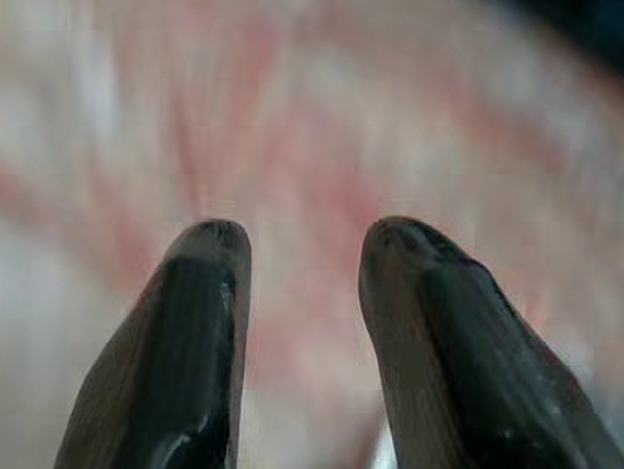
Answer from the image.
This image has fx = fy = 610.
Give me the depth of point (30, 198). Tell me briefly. The range from the camera to point (30, 198) is 19.7 cm.
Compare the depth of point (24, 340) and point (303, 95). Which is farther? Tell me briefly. Of point (24, 340) and point (303, 95), the one with the larger depth is point (303, 95).
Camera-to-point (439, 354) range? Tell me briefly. The estimated depth of point (439, 354) from the camera is 6.7 cm.
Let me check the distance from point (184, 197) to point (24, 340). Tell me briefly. The 3D distance between point (184, 197) and point (24, 340) comes to 8.9 cm.
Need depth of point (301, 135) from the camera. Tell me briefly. Along the camera's viewing axis, point (301, 135) is 30.9 cm out.
